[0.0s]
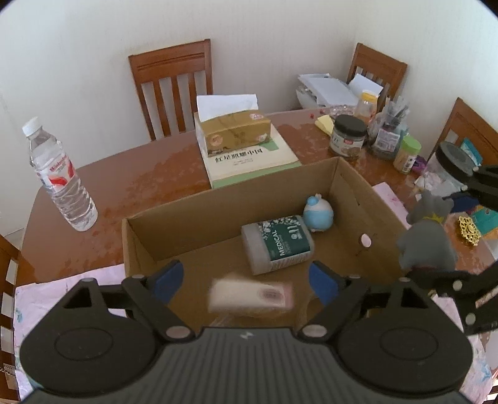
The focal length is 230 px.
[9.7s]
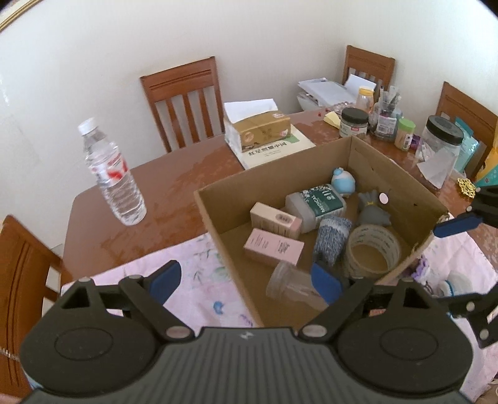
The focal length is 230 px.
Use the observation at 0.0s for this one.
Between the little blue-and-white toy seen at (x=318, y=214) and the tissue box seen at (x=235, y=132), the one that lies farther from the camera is the tissue box.
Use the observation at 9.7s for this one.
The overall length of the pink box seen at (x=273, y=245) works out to 7.9cm.
